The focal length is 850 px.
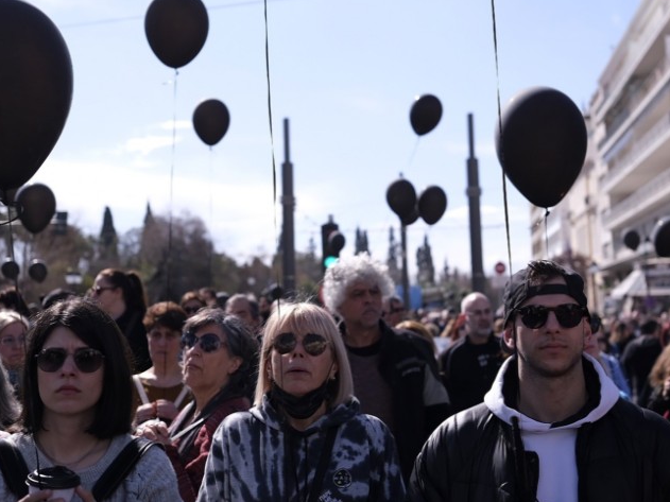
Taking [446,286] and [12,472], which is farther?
[446,286]

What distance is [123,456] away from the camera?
2556 millimetres

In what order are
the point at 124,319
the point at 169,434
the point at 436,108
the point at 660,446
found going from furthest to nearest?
the point at 436,108 → the point at 124,319 → the point at 169,434 → the point at 660,446

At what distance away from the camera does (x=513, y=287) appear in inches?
106

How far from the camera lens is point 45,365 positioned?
105 inches

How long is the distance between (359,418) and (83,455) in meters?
0.87

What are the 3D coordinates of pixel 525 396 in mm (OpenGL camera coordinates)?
(571, -437, -2535)

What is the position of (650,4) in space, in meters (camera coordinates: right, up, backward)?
(15.97, 12.49, -42.03)

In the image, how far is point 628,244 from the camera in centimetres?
2232

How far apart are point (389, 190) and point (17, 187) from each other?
9.31 metres

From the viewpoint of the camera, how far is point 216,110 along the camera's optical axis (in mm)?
8950

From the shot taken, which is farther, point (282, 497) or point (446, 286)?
point (446, 286)

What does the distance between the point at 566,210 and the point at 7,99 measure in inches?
3061

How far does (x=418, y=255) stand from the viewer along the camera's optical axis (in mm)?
69386

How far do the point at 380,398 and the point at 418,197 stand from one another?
29.1 ft

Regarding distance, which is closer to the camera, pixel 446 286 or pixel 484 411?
pixel 484 411

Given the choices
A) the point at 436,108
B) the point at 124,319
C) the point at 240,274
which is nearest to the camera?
the point at 124,319

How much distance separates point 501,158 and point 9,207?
212cm

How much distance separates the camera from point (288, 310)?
10.3ft

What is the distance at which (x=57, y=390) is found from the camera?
2.62 metres

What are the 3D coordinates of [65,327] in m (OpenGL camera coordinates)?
(-0.83, -0.24, -2.70)

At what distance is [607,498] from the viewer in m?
2.25

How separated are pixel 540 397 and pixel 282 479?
86 centimetres
